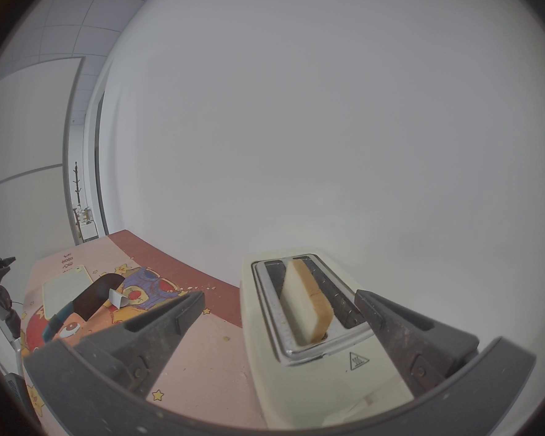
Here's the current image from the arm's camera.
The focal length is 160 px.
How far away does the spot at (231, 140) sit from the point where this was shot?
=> 293mm
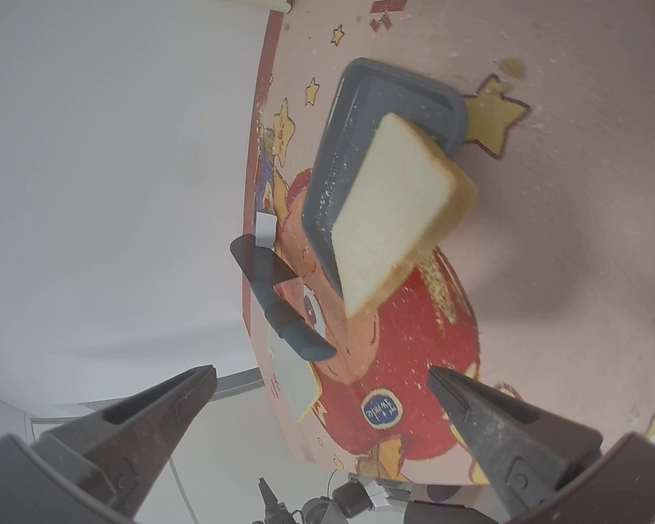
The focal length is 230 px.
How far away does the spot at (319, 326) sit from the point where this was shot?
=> 239mm
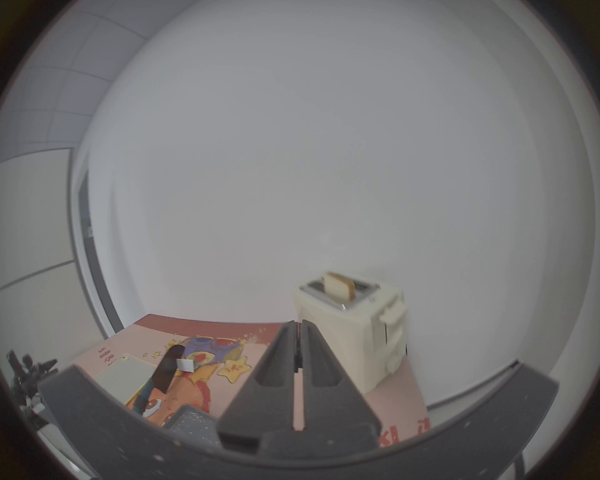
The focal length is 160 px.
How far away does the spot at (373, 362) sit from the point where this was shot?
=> 200mm
